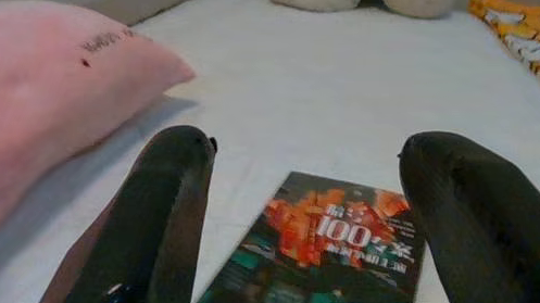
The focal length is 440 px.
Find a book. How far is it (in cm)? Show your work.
Location: (318, 280)
Edge pixels: (229, 259), (412, 298)
Apparent size = √((412 − 229)² + (298 − 259)²) = 187 px
Actual size ≈ 14.0 cm
Distance = focal length × actual size ÷ apparent size = 440 × 14.0 ÷ 187 = 32.9 cm
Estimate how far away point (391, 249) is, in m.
0.358
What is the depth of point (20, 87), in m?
0.353
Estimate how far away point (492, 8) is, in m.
1.147
